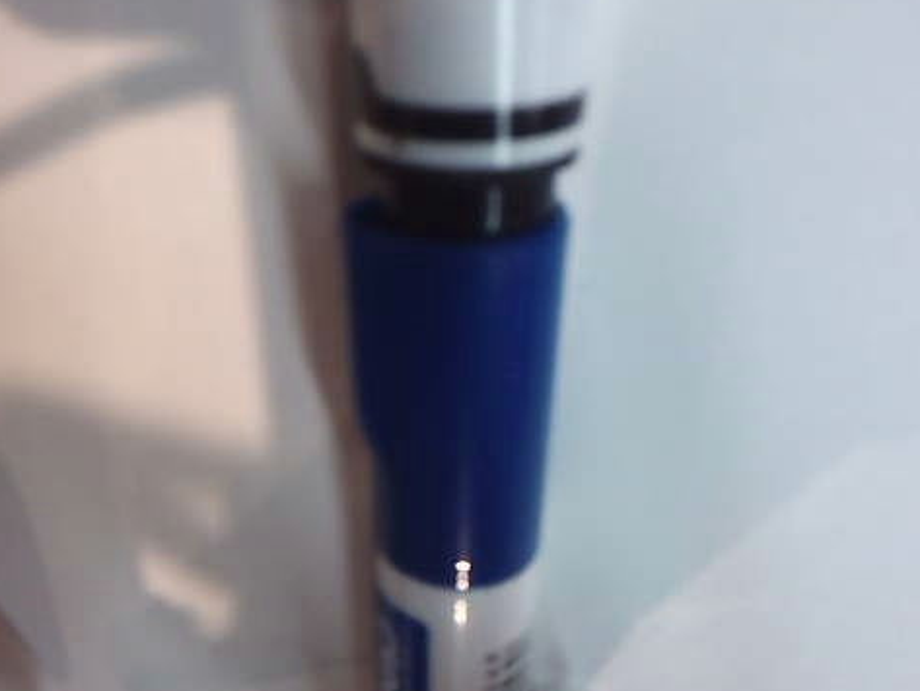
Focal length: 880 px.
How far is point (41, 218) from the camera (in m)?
0.079
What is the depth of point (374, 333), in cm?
7.2
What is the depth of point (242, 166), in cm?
7.5
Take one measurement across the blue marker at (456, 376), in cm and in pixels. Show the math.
True span ≈ 1.6 cm
Opposite edges: (356, 375), (550, 378)
Span in the image = √((550 − 356)² + (378 − 375)²) = 194 px
